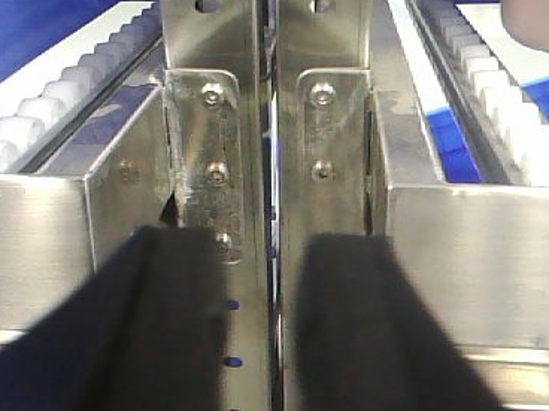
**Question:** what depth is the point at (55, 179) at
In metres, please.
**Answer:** The camera is 0.269 metres from the point at (55, 179).

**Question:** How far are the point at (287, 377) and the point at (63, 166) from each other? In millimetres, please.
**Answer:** 202 millimetres or so.

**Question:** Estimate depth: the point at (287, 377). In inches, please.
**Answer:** That's 16.7 inches.

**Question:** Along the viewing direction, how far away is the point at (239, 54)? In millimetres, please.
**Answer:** The depth is 366 millimetres.

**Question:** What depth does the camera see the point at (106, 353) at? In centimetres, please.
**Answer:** Looks like 7.5 centimetres.

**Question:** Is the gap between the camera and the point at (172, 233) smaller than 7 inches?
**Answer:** Yes

